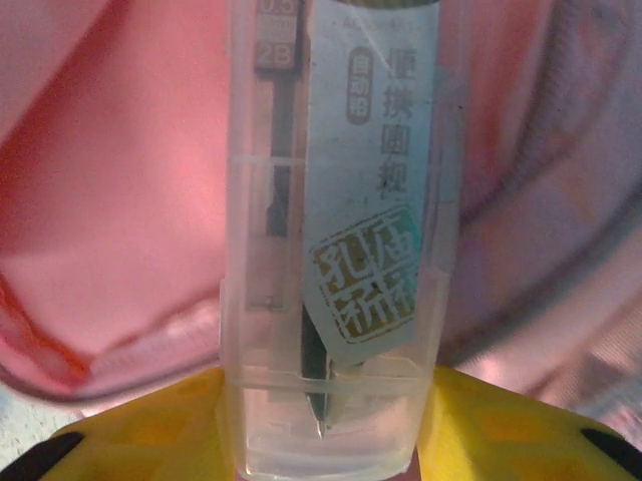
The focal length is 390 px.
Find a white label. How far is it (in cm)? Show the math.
Pixel: (373, 55)
Edge pixels: (305, 181), (425, 185)
Span in pixels = sqrt((425 - 305)^2 + (185 - 181)^2) = 120 px
Real span ≈ 2.4 cm
Depth = focal length * real span / span in pixels = 390 * 2.4 / 120 = 7.8 cm
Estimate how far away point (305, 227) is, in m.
0.08
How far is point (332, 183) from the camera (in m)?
0.08
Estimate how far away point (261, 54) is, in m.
0.08
